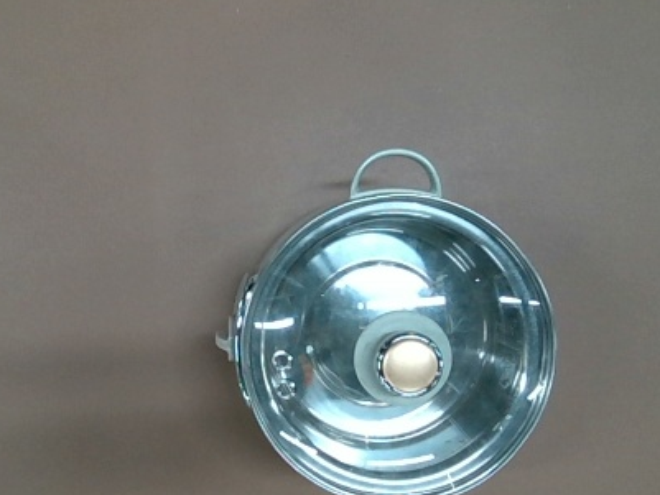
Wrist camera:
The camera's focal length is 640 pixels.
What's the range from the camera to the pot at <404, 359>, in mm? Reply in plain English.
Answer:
Around 438 mm.
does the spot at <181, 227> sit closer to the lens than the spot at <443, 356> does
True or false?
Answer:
False.
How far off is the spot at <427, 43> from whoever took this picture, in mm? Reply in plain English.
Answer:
Roughly 621 mm.
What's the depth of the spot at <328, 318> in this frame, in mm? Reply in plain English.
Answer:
Depth: 588 mm.
